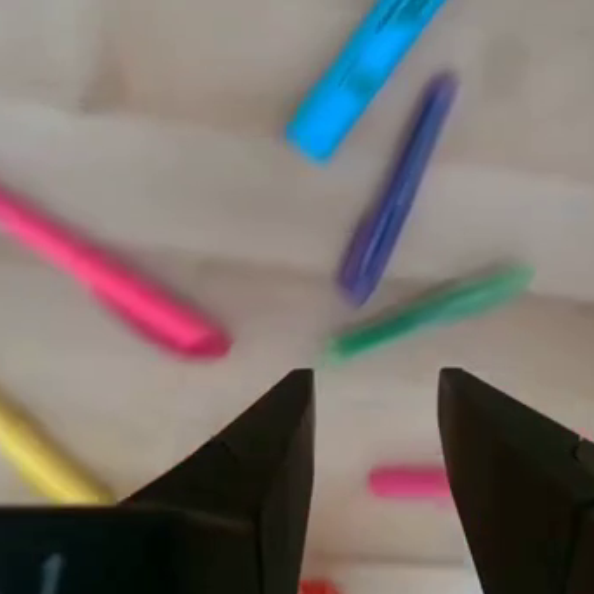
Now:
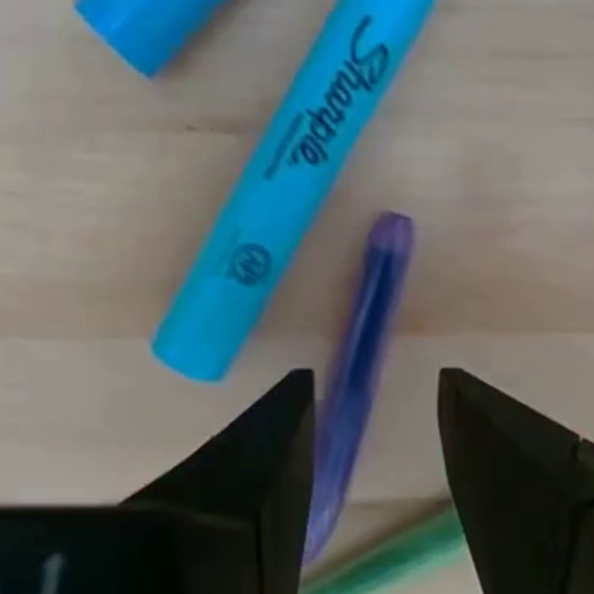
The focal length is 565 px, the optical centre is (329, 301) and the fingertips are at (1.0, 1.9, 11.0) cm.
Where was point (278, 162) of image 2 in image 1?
[388, 19]
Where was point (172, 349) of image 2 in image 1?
[302, 130]
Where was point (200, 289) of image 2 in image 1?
[324, 94]
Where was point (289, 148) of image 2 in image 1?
[397, 10]
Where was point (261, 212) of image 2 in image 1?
[369, 51]
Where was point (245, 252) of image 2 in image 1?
[357, 76]
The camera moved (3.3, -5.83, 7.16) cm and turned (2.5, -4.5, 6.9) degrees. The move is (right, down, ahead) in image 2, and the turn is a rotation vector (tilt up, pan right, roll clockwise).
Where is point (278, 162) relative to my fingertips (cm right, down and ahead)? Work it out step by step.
Match in image 1: (388, 19)
Lens distortion: small
Corrected for the turn = (388, 19) rotated by (-2.5, 4.5, -6.9) degrees = (399, 39)
Disparity in y = 39 - 162 = -123 px
Pixels from centre = 39 - 301 = -262 px
Depth = (focal length * move down - pixels from centre * move ahead) / disparity = (565 * (-5.83) - (-262) * 7.16) / (-123) = (-3293.95 - (-1875.92)) / (-123) = -1418.03 / (-123) = 11.5 cm
Right of the camera = (x - centre x) * depth / focal length = (278 - 329) * 11.5 / 565 = -1.0 cm
Down from the camera = (y - centre y) * depth / focal length = (162 - 301) * 11.5 / 565 = -2.8 cm
Offset = (right, down, depth) - fingertips = (-1.0, -2.8, 11.5) - (1.0, 1.9, 11.0) = (-2.0, -4.7, 0.5) cm
Would closing now pinch that exact spot? no
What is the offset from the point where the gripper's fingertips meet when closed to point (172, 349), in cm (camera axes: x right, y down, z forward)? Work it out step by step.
Match in image 1: (302, 130)
Lens distortion: small
Corrected for the turn = (302, 130) rotated by (-2.5, 4.5, -6.9) degrees = (328, 159)
Disparity in y = 159 - 349 = -190 px
Pixels from centre = 159 - 301 = -142 px
Depth = (focal length * move down - pixels from centre * move ahead) / disparity = (565 * (-5.83) - (-142) * 7.16) / (-190) = (-3293.95 - (-1016.72)) / (-190) = -2277.23 / (-190) = 12.0 cm
Right of the camera = (x - centre x) * depth / focal length = (172 - 329) * 12.0 / 565 = -3.3 cm
Down from the camera = (y - centre y) * depth / focal length = (349 - 301) * 12.0 / 565 = 1.0 cm
Offset = (right, down, depth) - fingertips = (-3.3, 1.0, 12.0) - (1.0, 1.9, 11.0) = (-4.3, -0.9, 1.0) cm
Would closing now pinch that exact spot? maybe
